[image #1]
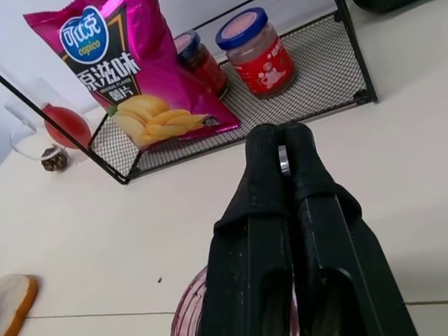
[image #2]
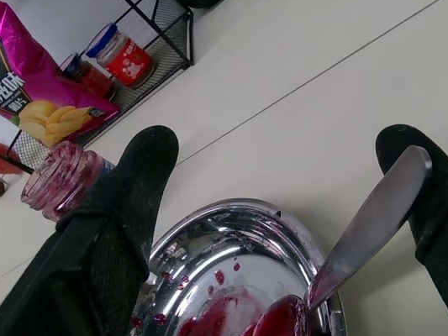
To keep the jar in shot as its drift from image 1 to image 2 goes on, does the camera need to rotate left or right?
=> Left
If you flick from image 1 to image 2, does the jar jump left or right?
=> Left
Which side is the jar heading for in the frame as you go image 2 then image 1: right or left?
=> Right
